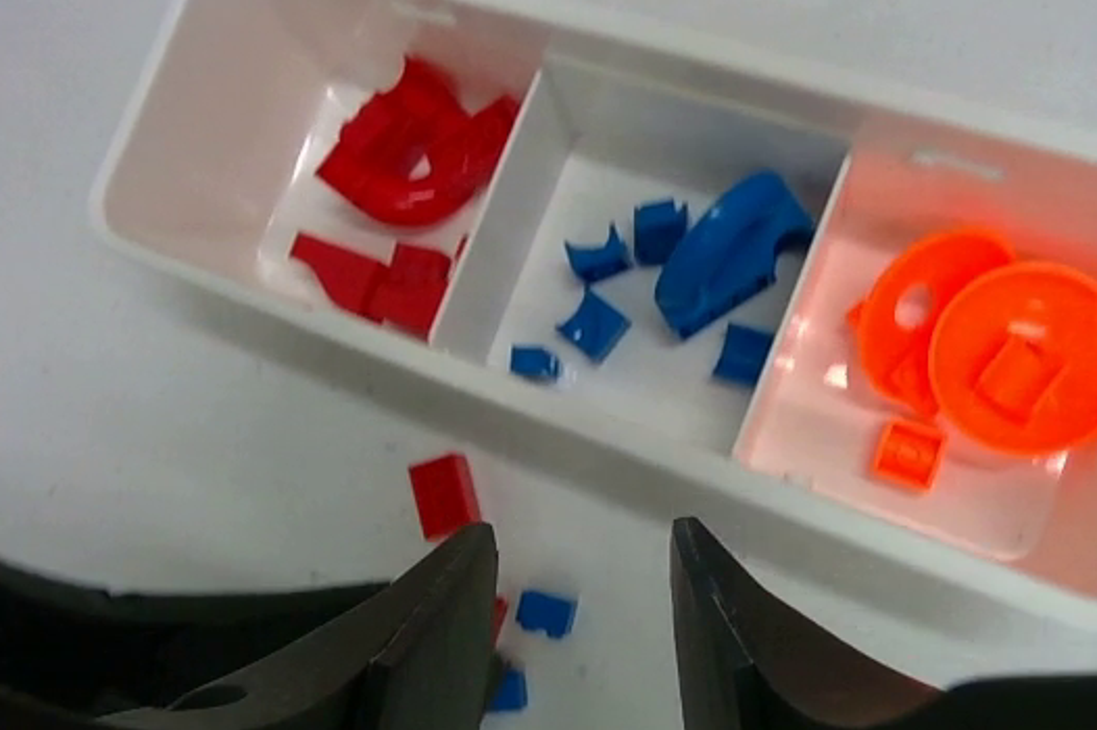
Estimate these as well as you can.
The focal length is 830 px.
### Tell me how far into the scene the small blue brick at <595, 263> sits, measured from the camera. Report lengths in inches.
9.3 inches

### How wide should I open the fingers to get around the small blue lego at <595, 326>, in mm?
15 millimetres

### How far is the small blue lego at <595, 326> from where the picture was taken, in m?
0.241 metres

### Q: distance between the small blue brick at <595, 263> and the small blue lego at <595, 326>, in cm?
1.8 centimetres

